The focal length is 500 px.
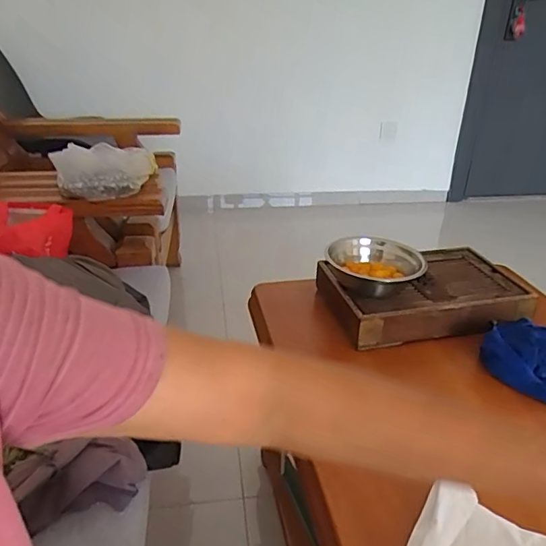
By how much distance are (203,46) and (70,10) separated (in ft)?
1.578

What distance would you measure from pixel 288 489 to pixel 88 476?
0.489m

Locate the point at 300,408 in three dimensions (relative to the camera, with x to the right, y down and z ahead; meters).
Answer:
(0.017, 0.083, 0.304)

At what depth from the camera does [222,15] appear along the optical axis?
1.472 m

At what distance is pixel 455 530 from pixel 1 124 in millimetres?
1726

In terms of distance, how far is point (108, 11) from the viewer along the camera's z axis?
5.526ft

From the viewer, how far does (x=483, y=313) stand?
0.830 m

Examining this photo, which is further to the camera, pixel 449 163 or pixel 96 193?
pixel 449 163

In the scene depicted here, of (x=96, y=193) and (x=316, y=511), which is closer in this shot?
(x=316, y=511)

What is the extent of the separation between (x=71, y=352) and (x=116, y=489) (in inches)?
16.51

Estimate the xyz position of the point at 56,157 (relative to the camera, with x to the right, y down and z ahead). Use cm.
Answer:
(-46.9, -25.1, 107.6)

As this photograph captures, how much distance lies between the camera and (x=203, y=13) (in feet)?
4.902

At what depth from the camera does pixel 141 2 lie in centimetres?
159.8

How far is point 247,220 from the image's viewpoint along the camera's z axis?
263.6cm

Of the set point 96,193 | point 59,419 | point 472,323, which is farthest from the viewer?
point 96,193

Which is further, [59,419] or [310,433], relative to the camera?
[310,433]

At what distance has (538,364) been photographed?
0.712m

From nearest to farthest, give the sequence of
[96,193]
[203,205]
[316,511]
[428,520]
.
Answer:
[428,520] → [316,511] → [96,193] → [203,205]

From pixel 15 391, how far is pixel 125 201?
0.872m

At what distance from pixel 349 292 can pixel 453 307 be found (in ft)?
0.557

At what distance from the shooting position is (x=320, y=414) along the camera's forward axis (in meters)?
0.301

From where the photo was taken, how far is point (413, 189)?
2700 mm

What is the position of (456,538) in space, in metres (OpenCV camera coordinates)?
(0.183, 0.265, 0.495)
